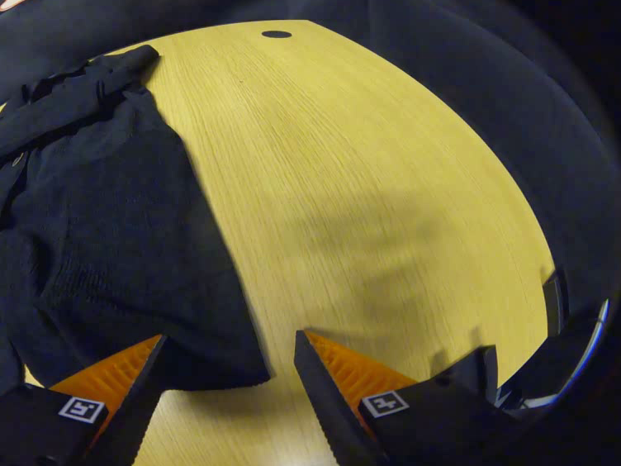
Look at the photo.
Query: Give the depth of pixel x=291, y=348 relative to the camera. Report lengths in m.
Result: approximately 0.141 m
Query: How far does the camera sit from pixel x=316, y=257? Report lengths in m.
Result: approximately 0.168 m
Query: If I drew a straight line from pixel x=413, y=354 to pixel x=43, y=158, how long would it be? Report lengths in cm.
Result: approximately 38.5 cm
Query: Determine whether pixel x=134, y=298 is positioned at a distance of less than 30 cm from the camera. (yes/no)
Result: yes
